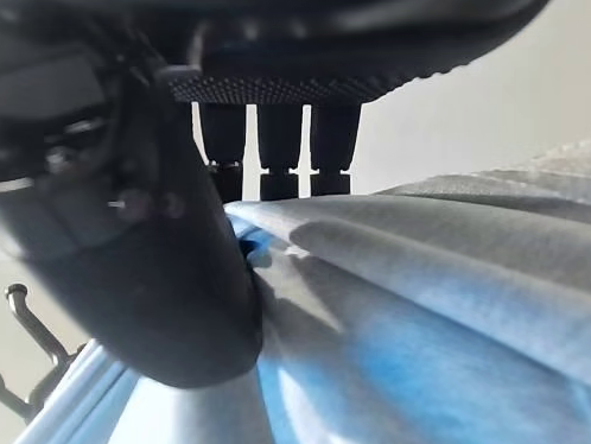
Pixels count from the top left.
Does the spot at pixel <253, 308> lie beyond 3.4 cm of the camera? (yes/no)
yes
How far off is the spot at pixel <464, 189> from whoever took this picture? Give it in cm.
15.4
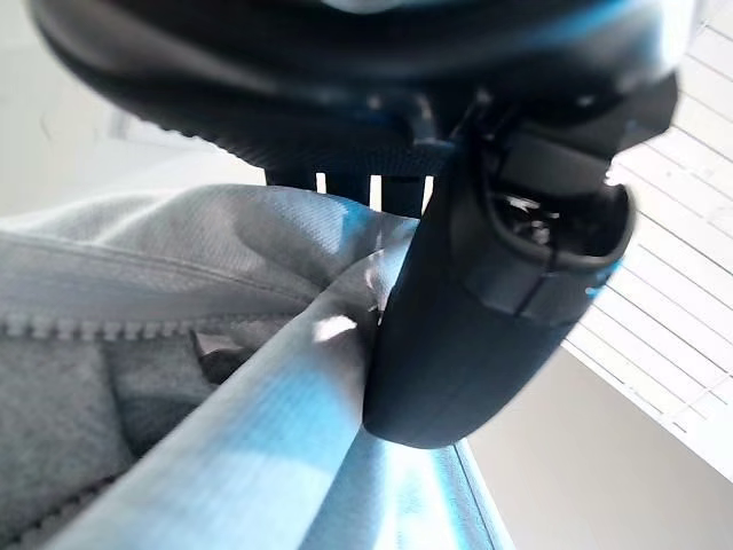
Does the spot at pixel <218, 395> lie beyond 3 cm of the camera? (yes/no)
yes
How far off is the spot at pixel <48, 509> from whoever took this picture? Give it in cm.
6.5
